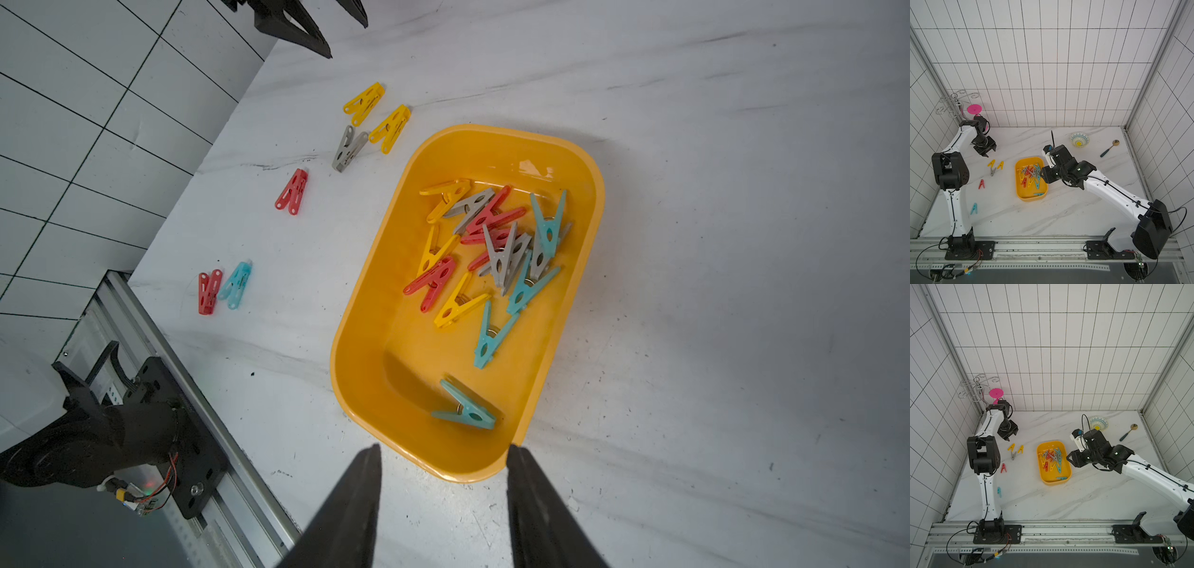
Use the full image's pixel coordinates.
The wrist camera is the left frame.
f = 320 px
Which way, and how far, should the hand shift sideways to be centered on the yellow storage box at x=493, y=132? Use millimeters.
Right: 38mm

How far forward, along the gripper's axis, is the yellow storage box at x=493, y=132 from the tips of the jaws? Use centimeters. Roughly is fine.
23cm

